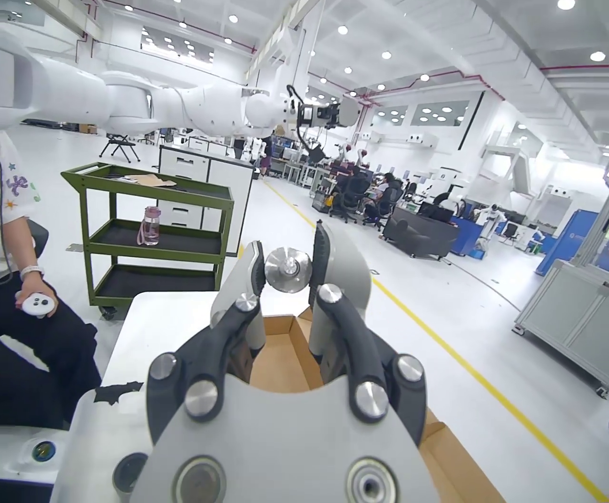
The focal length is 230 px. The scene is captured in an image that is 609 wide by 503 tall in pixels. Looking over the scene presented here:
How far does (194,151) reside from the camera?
1733 mm

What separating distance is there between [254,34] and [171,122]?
7.60m

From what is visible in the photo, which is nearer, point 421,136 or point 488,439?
point 488,439

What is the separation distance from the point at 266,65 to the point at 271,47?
34.42 inches

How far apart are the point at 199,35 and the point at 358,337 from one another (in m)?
8.83

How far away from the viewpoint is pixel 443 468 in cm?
39.1

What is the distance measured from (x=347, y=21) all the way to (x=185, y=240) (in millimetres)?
6005

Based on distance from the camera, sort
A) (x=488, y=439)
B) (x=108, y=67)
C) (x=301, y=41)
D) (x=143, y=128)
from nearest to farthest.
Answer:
1. (x=143, y=128)
2. (x=488, y=439)
3. (x=301, y=41)
4. (x=108, y=67)

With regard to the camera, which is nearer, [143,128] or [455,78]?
[143,128]

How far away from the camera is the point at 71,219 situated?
6.764ft

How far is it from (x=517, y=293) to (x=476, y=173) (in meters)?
4.03

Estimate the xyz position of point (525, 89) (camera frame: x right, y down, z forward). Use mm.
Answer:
(4584, -3037, 4046)

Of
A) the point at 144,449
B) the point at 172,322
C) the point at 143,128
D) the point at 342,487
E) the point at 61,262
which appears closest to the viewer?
the point at 342,487

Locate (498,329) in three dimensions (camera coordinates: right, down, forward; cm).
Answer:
(188.2, 82.1, 198.5)

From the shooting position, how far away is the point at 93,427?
0.34m

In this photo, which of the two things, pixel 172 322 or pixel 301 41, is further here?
pixel 301 41

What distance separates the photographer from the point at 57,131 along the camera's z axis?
16.332 ft

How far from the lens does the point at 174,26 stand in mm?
5862

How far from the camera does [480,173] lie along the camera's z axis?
5.64 m

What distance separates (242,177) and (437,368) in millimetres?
1952

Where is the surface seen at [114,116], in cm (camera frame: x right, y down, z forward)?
(-36.9, -25.3, 44.0)

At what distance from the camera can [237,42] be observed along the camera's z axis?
6.33 meters

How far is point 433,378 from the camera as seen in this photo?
1.32 metres
